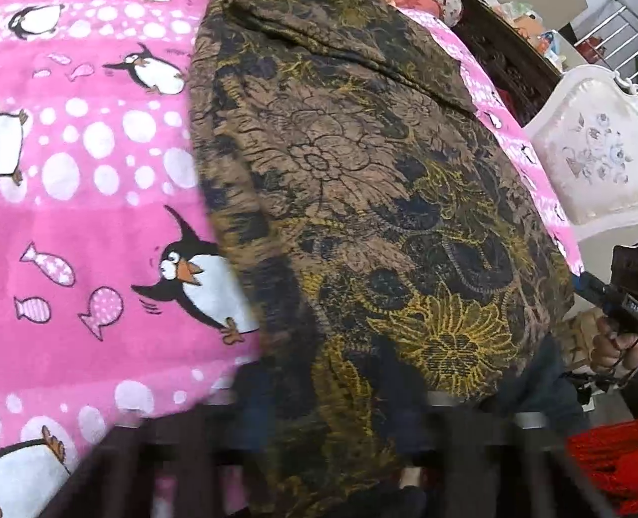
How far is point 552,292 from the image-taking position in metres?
0.279

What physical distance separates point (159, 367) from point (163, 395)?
0.010 m

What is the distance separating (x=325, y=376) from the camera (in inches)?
4.98

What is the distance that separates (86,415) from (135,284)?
0.053m

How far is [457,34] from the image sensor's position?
110.9 centimetres

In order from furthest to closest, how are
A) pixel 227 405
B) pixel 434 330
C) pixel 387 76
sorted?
1. pixel 387 76
2. pixel 434 330
3. pixel 227 405

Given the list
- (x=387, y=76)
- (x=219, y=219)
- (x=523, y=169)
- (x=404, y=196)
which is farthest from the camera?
(x=523, y=169)

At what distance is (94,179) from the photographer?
0.103 m

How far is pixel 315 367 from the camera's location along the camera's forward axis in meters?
0.127

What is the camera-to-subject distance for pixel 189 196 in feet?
0.420

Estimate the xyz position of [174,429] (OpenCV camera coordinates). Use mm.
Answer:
(-40, 47, 68)

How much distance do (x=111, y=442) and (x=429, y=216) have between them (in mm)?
213

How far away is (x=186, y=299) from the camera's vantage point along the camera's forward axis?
111 millimetres

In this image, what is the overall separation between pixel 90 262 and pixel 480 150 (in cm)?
41.1

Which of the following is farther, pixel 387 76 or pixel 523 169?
pixel 523 169

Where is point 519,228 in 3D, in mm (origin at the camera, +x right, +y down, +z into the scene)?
(235, -37, 305)

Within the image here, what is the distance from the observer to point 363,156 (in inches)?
7.82

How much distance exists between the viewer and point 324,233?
0.155 meters

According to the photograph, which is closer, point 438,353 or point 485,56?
point 438,353

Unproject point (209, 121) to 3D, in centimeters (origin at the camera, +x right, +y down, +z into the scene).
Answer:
(-5.9, -7.4, 14.6)

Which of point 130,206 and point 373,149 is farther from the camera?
point 373,149

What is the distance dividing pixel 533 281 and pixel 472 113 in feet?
0.965

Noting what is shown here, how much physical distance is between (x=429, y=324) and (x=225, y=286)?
0.108m
